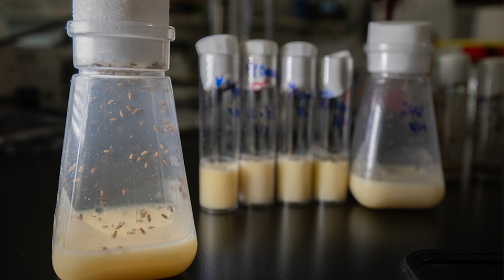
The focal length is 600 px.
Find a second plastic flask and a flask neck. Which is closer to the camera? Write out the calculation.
Second plastic flask: pixel (397, 122), depth ≈ 36.3 cm
Flask neck: pixel (120, 45), depth ≈ 25.5 cm
Comparison: 25.5 < 36.3
Answer: flask neck
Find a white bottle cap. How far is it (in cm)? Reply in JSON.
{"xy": [399, 47], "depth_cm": 34.8}
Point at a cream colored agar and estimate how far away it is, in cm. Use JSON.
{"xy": [399, 188], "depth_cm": 35.5}
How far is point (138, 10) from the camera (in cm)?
25.6
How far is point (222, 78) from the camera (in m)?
0.34
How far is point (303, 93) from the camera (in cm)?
36.1
